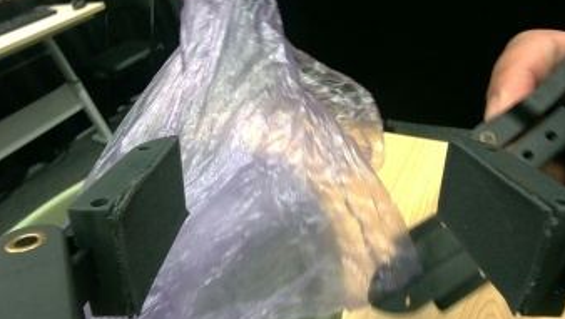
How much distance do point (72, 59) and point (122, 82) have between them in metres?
0.29

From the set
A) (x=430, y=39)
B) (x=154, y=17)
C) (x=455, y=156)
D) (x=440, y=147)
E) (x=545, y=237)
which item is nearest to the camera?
(x=545, y=237)

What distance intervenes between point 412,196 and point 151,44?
1.76 m

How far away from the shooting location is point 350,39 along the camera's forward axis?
62.9cm

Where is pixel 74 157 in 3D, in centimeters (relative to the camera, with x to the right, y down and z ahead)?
(-114.1, -1.0, 198.6)

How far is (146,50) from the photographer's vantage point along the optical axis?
1853 mm

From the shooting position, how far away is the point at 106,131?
6.586 ft

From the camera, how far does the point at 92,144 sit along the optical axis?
206.4 cm

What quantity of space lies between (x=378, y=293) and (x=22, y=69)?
216.8cm

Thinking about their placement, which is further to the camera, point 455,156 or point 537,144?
point 537,144

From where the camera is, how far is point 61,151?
205.4 centimetres

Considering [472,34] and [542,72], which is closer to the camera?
[542,72]

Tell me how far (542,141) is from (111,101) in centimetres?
231.5

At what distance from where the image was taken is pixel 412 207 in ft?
1.39

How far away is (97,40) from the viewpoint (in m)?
2.08

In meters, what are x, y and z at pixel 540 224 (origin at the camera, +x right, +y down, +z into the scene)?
(0.048, 0.012, 0.067)

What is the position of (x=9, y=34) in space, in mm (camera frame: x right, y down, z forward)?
(-1103, -507, 1450)

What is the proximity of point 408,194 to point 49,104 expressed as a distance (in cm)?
193.6

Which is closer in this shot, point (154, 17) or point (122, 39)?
point (154, 17)

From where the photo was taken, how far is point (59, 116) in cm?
184.1

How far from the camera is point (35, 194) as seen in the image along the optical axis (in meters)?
1.79

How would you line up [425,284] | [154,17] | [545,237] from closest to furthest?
[545,237] < [425,284] < [154,17]

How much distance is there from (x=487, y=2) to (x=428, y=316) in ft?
1.41
